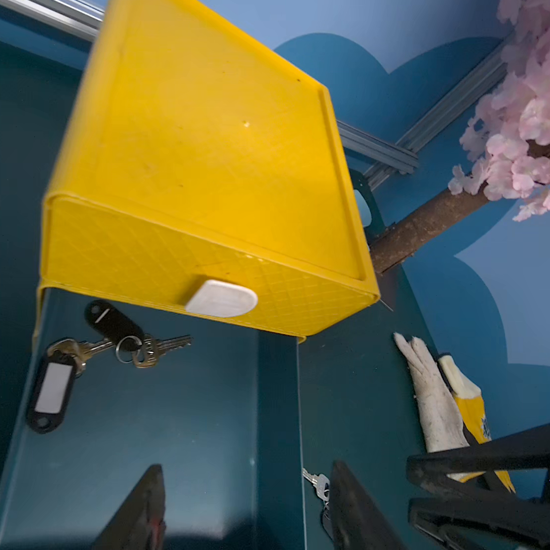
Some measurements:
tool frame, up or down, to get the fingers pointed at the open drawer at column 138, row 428 Down
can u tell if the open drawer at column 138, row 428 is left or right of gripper Left
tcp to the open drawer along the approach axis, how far 10.3 cm
